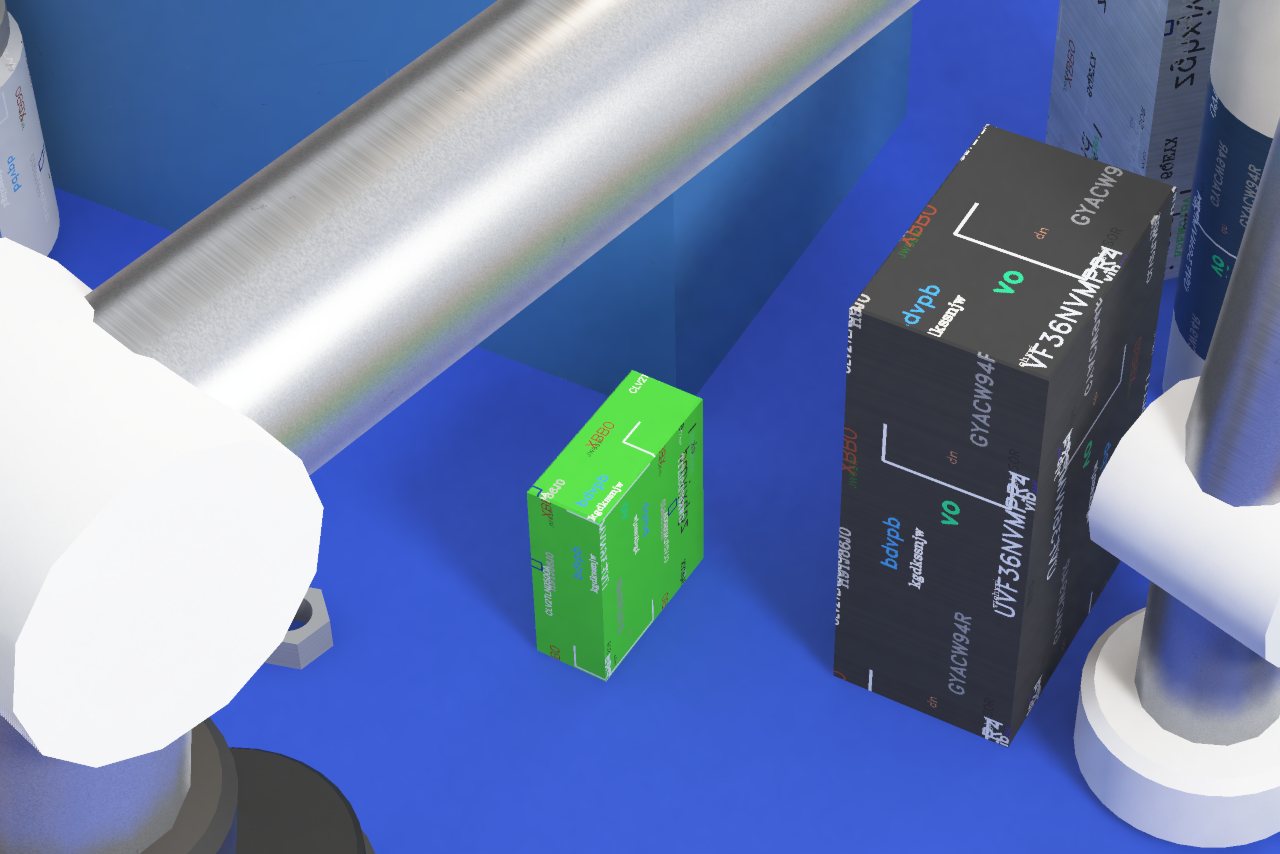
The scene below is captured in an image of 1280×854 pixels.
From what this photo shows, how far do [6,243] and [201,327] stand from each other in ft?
0.14

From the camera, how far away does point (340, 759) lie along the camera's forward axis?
1.00 meters

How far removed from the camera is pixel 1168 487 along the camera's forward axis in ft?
2.93

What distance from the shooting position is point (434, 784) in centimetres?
99.0

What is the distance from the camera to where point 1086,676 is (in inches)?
38.41

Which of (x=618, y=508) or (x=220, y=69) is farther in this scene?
(x=220, y=69)

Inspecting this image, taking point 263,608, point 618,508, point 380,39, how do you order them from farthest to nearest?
point 380,39, point 618,508, point 263,608

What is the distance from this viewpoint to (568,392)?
1.12 meters

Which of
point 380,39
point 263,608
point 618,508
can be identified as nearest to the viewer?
point 263,608

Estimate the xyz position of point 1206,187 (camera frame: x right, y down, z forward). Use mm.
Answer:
(195, -82, 1024)

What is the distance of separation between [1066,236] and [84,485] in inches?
19.96

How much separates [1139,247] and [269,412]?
473 millimetres

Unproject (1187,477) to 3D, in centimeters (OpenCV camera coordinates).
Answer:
(16.3, 1.5, 88.9)

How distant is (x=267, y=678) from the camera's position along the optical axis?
1.02 m

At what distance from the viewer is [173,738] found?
1.653ft

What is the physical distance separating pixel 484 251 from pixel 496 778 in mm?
498

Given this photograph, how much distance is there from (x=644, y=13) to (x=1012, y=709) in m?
0.49

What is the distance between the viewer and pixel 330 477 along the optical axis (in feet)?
3.58

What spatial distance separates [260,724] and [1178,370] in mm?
355

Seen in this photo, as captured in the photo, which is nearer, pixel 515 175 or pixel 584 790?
pixel 515 175

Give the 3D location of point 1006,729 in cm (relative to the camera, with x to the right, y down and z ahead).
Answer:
(12.2, 10.0, 99.0)

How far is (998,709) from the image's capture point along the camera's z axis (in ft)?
3.23

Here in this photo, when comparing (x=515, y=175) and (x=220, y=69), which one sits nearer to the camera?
(x=515, y=175)
